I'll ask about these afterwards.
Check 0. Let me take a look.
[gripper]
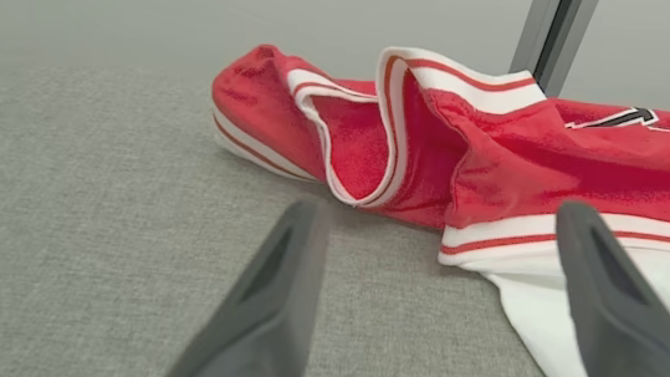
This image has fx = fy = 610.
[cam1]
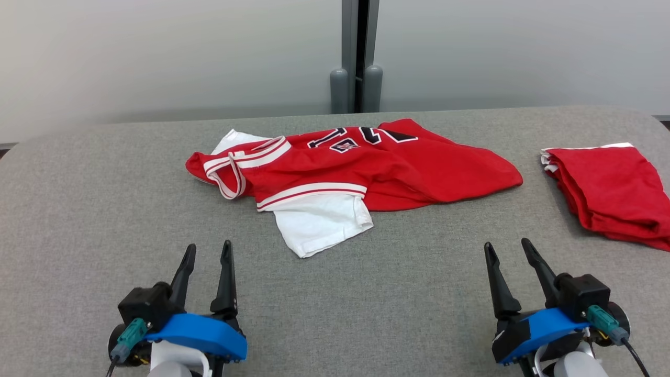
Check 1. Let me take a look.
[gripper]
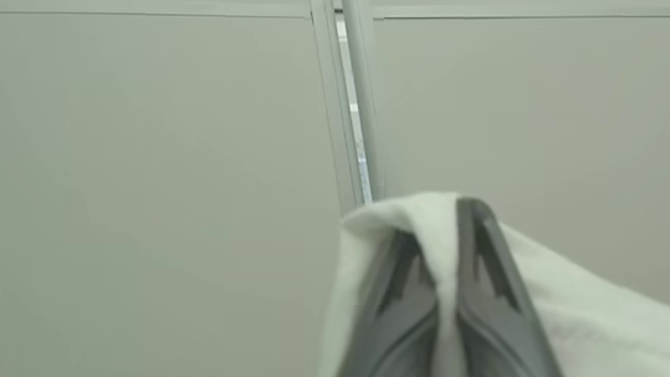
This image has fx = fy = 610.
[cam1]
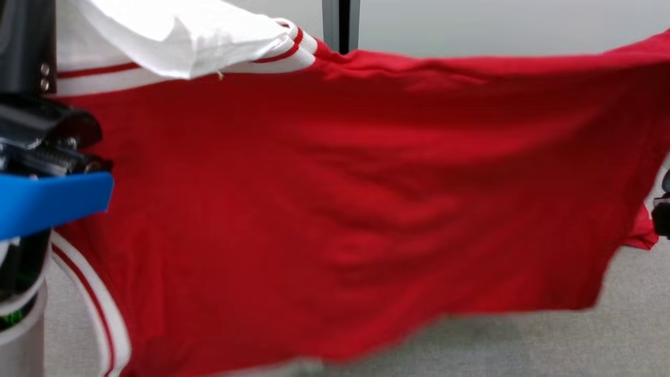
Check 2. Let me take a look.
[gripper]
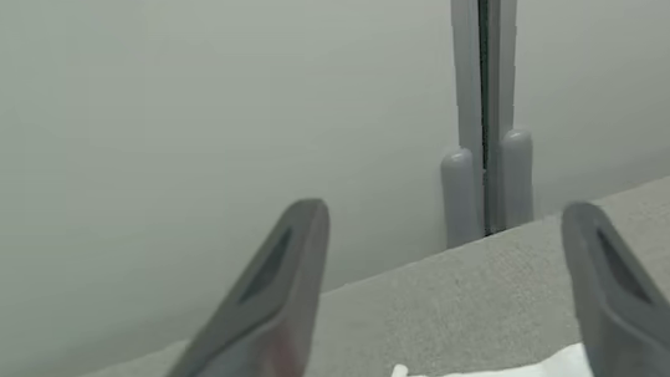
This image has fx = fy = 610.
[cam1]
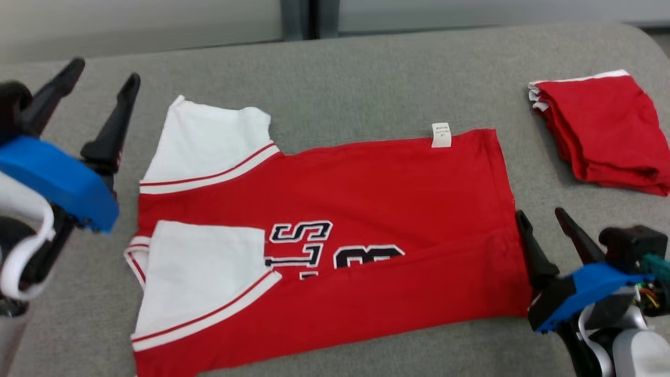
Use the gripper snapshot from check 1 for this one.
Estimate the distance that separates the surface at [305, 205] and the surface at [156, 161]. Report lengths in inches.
6.7
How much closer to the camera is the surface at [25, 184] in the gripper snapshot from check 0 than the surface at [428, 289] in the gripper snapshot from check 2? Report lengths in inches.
4.7
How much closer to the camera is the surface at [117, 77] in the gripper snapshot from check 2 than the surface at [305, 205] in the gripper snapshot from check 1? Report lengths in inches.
7.9
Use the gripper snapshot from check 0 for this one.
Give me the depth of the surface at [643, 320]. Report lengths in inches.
2.8
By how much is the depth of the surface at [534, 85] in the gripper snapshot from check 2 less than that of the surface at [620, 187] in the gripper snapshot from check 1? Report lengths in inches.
6.0
